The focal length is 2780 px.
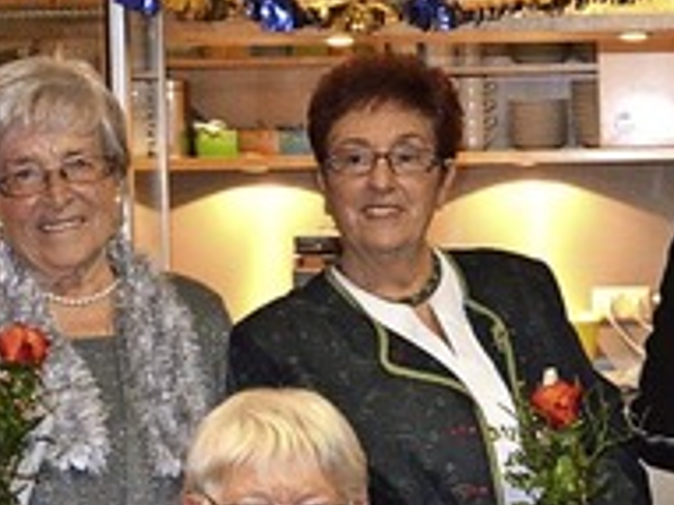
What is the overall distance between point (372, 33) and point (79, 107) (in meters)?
5.22

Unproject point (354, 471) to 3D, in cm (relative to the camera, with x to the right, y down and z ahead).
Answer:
(2, 25, 321)

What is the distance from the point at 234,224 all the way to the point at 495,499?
6.63m

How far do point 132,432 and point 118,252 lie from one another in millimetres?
283

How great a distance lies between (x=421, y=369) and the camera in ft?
12.0

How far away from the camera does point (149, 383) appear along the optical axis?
3.59 meters

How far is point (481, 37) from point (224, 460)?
5934mm

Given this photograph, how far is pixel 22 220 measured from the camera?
3.61 metres

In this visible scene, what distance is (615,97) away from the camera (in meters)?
9.80

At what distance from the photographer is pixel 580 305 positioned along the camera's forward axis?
10142 mm

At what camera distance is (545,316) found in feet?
12.4

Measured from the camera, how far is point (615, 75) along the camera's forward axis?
386 inches

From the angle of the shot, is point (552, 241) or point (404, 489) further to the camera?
point (552, 241)

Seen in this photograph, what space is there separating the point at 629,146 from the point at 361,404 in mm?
6266

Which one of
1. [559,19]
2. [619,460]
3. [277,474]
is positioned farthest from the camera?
[559,19]

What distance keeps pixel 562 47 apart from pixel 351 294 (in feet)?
20.8

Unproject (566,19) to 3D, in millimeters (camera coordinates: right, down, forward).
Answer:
(727, -742, 8837)

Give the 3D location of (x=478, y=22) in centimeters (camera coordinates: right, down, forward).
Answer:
(41, -66, 807)

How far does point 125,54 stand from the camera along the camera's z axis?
7188 mm

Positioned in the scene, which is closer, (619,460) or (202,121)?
(619,460)

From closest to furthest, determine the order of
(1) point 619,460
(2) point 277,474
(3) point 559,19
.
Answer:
(2) point 277,474
(1) point 619,460
(3) point 559,19

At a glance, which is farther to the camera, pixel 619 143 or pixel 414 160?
pixel 619 143

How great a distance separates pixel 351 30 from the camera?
7.86 m
